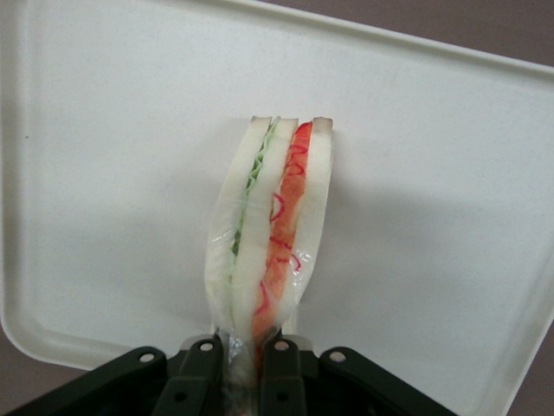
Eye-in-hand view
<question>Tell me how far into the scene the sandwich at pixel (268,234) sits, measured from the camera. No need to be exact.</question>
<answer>The estimated depth of the sandwich at pixel (268,234) from the camera is 13 cm.</answer>
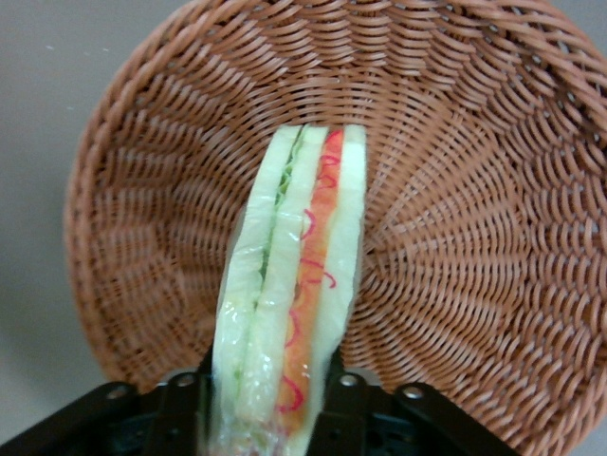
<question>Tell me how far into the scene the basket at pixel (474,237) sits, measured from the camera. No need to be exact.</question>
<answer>The estimated depth of the basket at pixel (474,237) from the camera is 21 cm.</answer>
